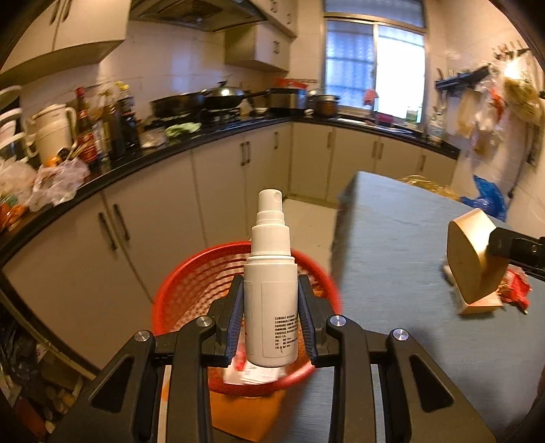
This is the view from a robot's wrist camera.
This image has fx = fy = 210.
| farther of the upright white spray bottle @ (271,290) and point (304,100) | point (304,100) |
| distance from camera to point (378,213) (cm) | 38.7 |
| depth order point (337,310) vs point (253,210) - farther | point (253,210) |
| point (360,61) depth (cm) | 154.8 |
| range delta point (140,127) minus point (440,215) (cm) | 27.8 |
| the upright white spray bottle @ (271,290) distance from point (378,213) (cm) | 36.9 |
